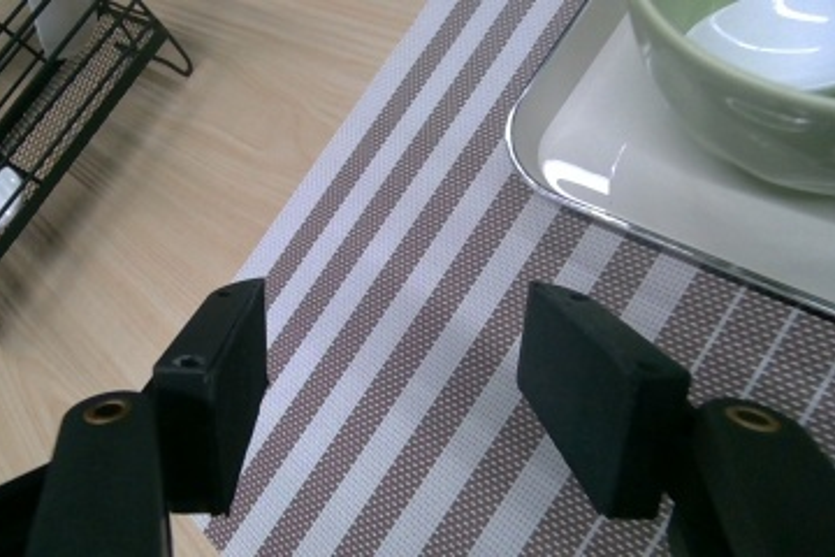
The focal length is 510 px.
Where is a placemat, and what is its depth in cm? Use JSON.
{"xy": [404, 465], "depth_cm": 16.7}
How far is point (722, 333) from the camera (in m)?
0.143
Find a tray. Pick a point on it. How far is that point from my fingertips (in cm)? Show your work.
Where the fingertips would meet: at (384, 307), depth ≈ 11.2 cm
Tray: at (606, 156), depth ≈ 17.2 cm
Ahead = object depth − fingertip depth = 17.2 − 11.2 = 6.0 cm
Right of the fingertips ≈ 8.1 cm
Down from the fingertips ≈ -4.8 cm
Straight-line distance = √(ahead² + right² + down²) = √(6.0² + 8.1² + (-4.8)²) = 11.2 cm
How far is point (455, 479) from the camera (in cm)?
15.9
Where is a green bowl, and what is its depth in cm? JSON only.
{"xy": [759, 121], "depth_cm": 10.6}
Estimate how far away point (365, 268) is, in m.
0.199
